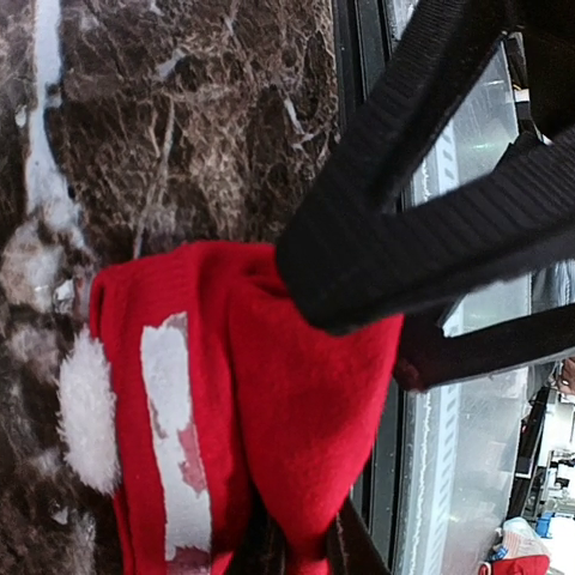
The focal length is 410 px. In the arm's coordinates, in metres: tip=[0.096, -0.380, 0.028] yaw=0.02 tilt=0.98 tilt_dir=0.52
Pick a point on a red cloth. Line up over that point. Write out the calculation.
Red cloth: at (288, 395)
Where the gripper would land: (256, 485)
Offset right in the image ≈ -0.016 m, ignoring height (the point only appears right of the landing spot because of the viewpoint)
Offset up in the image ≈ 0.033 m
Image right, in the arm's axes = (cos(yaw), sin(yaw)) = (cos(0.02), sin(0.02)) = (1.000, 0.020)
Image up, in the arm's axes = (-sin(yaw), cos(yaw)) = (-0.020, 1.000)
Move = offset right × image right + offset up × image up = -0.016 × (1.000, 0.020) + 0.033 × (-0.020, 1.000) = (-0.017, 0.033) m
Goal = tip + move = (0.096, -0.380) + (-0.017, 0.033) = (0.079, -0.347) m
Distance to move = √((-0.017)² + 0.033²) = 0.037 m
Lined up to begin with (within 0.02 m)? 0.037 ≥ 0.02, so no
